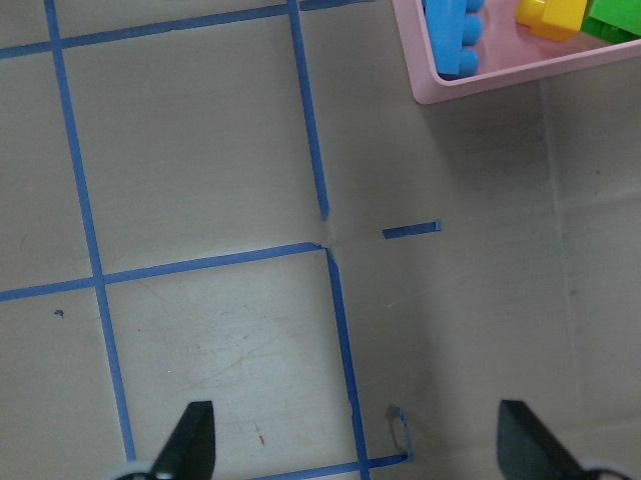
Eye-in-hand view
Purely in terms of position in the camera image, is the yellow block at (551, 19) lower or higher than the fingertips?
higher
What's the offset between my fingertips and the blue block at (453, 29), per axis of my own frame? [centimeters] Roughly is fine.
11 centimeters to the right, 22 centimeters up, 30 centimeters forward
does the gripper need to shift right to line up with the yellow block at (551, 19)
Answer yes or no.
yes
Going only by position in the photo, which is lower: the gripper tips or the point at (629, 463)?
the point at (629, 463)
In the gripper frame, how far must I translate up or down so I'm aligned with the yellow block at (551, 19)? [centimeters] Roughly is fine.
24 centimeters up
